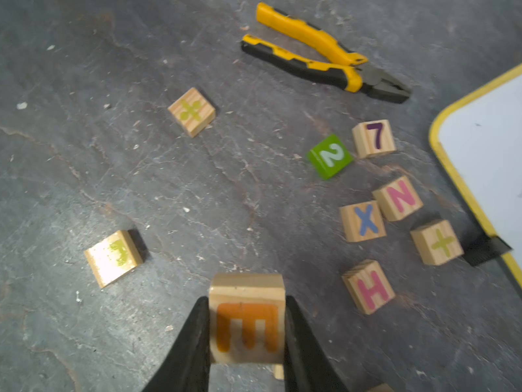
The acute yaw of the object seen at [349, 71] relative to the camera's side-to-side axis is 23 degrees.
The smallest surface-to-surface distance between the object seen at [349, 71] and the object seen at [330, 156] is 54 mm.
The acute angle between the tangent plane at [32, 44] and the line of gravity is 90 degrees.
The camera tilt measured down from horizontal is 77 degrees.
